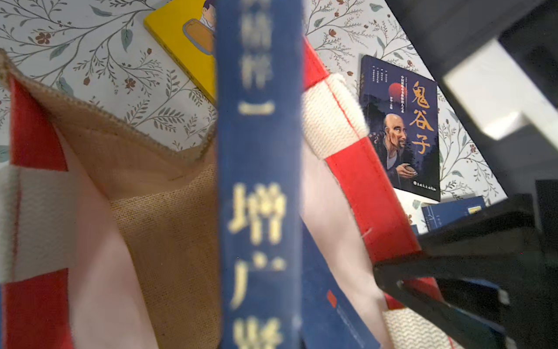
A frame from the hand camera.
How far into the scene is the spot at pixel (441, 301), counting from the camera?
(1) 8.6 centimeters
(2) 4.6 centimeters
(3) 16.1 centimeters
3

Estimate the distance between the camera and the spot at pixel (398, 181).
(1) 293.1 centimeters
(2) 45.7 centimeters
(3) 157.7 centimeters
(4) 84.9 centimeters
2

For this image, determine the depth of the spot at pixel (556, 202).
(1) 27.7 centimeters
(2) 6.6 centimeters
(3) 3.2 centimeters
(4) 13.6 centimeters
4

